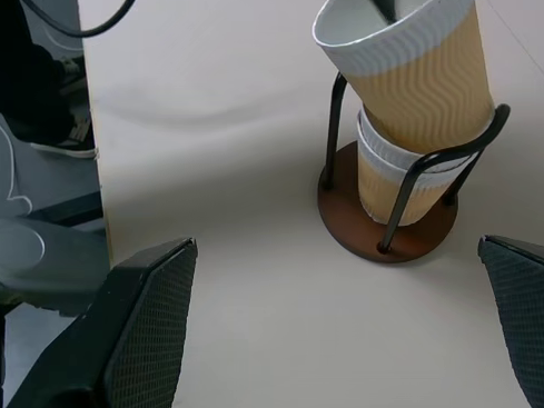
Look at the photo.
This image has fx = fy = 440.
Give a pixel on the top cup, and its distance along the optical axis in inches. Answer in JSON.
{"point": [414, 61], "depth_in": 7.2}
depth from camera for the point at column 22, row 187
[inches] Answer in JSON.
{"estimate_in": 45.3}
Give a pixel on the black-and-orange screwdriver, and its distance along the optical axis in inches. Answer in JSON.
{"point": null, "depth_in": null}
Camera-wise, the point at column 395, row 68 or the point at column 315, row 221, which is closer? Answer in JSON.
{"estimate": "point at column 395, row 68"}
